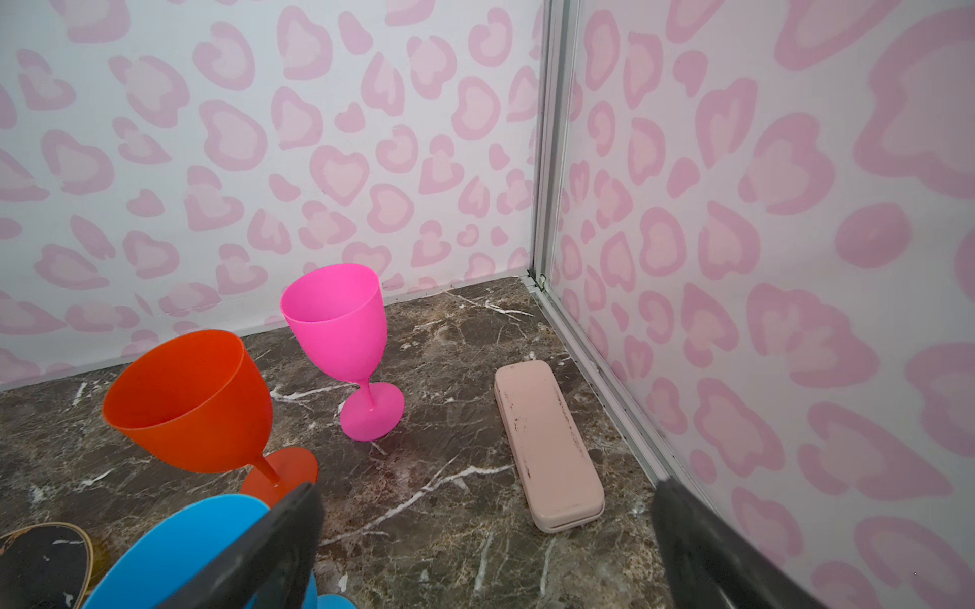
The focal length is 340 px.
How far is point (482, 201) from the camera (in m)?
0.546
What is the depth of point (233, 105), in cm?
39.0
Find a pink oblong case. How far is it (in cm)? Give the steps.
Pixel: (549, 443)
Opposite edges: (513, 455), (579, 433)
Size in the image = sqrt((579 - 513)^2 + (455 - 433)^2) = 70 px
True size: about 6.9 cm
Depth = focal length * true size / size in the image = 340 * 6.9 / 70 = 33.5 cm
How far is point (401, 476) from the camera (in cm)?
34.9
